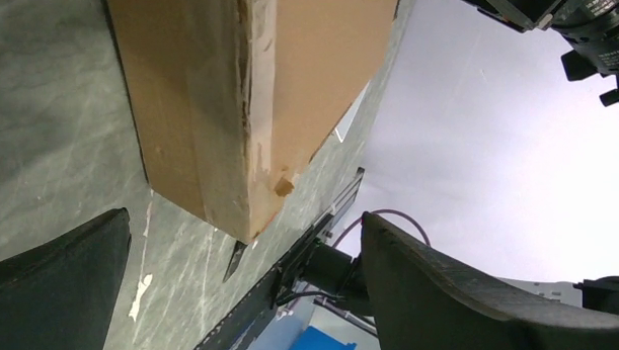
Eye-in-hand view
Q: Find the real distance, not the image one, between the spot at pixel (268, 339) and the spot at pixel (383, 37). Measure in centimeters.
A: 52.9cm
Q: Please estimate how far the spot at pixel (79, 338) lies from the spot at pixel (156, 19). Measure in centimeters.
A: 9.9cm
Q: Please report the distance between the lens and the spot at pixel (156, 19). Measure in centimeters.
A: 13.8cm
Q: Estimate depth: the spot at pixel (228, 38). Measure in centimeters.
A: 13.0cm
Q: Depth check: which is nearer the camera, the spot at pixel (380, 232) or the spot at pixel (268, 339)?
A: the spot at pixel (380, 232)
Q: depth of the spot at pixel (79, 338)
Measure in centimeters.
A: 10.4cm
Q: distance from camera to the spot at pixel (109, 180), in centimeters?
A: 19.0cm
